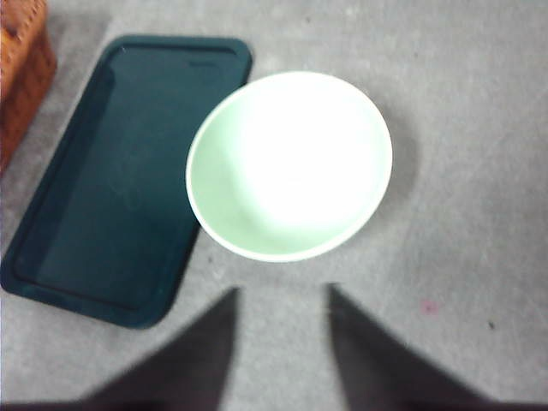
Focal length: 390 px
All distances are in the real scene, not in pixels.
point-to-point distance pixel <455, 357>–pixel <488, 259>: 7 centimetres
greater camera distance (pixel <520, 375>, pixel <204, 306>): Pixel <204, 306>
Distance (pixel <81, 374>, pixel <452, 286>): 27 centimetres
